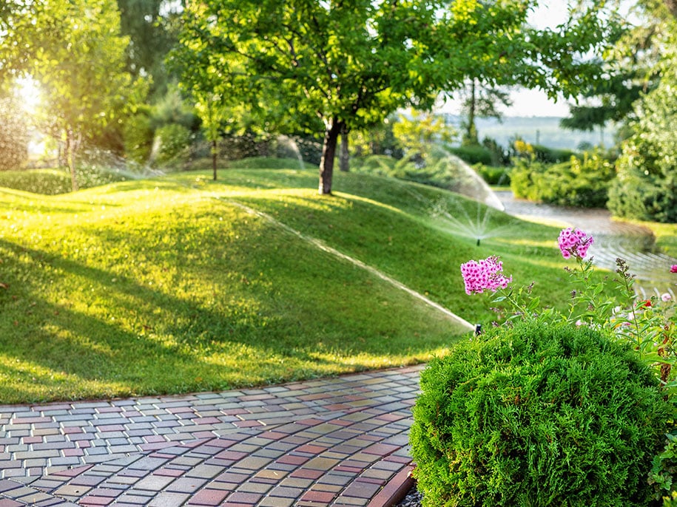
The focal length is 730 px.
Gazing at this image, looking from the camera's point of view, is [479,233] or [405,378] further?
[479,233]

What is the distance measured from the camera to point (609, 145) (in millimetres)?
53250

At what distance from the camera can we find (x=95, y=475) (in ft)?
13.6

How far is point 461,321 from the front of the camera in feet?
31.3

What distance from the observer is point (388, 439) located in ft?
15.8

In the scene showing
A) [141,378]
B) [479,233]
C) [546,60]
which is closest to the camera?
[141,378]

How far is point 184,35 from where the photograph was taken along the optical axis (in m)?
12.0

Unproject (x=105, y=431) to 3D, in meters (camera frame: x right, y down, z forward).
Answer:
(-1.59, 1.21, 4.96)

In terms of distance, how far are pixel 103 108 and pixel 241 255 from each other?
34.3 feet

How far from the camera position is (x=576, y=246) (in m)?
4.16

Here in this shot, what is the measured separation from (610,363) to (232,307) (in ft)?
18.0

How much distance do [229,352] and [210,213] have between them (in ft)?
13.1

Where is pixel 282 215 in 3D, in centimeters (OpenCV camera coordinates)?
(-89, -60, 1151)

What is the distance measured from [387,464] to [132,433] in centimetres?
179

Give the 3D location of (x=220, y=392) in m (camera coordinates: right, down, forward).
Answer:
(-0.98, 1.15, 5.99)

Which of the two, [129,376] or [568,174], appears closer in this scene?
[129,376]

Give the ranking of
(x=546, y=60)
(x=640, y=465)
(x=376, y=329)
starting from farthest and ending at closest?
1. (x=546, y=60)
2. (x=376, y=329)
3. (x=640, y=465)

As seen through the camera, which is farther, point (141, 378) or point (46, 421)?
point (141, 378)

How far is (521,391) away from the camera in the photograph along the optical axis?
10.0ft

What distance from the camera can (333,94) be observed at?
39.4 feet

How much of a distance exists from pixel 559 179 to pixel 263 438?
25571mm

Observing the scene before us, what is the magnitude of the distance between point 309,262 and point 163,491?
6.13 metres

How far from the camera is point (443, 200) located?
21.1 metres
